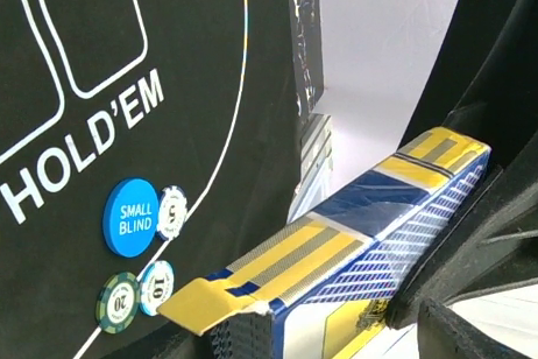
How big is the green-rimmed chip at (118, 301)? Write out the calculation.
Real size ≈ 4.0 cm
Edges: (109, 332), (127, 272)
Apparent size = sqrt((127 - 109)^2 + (332 - 272)^2) = 63 px
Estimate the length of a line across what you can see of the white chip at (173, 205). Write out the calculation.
Real size ≈ 3.8 cm
Edges: (170, 238), (175, 186)
Apparent size = sqrt((175 - 170)^2 + (238 - 186)^2) = 52 px
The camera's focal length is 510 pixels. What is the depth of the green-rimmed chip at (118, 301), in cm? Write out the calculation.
Distance from the camera = focal length * real size / apparent size = 510 * 4.0 / 63 = 32.4 cm
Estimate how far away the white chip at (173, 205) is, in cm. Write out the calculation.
Distance from the camera = focal length * real size / apparent size = 510 * 3.8 / 52 = 37.3 cm
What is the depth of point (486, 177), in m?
0.158
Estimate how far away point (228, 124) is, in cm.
43.5
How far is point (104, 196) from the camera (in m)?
0.296
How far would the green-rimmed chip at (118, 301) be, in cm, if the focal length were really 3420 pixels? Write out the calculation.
Distance from the camera = focal length * real size / apparent size = 3420 * 4.0 / 63 = 217.1 cm
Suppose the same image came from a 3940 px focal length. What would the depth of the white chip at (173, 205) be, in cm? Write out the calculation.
Distance from the camera = focal length * real size / apparent size = 3940 * 3.8 / 52 = 287.9 cm
